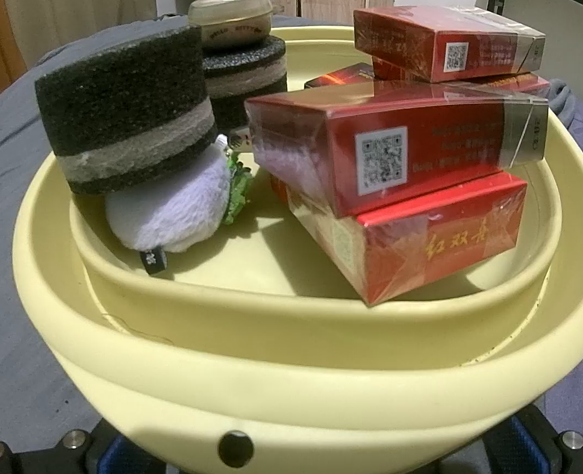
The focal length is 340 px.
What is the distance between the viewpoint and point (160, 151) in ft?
0.356

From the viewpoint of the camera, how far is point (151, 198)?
0.376ft

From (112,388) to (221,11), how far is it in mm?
162

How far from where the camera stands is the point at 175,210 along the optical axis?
4.56 inches

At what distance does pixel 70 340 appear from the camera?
6.7cm

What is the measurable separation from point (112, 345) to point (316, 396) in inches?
1.84

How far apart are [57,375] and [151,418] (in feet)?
0.281

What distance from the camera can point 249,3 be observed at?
0.448ft

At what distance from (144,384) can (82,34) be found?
181.6 cm

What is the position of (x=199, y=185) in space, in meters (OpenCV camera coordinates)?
(-0.034, -0.019, 0.120)

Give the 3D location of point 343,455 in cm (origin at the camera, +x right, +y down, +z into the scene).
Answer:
(1.0, 4.2, 5.4)

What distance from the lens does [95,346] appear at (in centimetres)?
6.6

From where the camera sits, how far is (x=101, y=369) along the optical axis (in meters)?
0.064

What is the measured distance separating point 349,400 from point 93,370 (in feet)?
0.193

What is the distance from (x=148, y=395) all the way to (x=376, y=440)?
49mm

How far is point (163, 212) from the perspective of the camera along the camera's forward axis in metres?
0.115

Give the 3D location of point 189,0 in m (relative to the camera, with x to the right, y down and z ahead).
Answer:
(-0.654, -1.491, 1.631)

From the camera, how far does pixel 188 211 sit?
0.117 metres
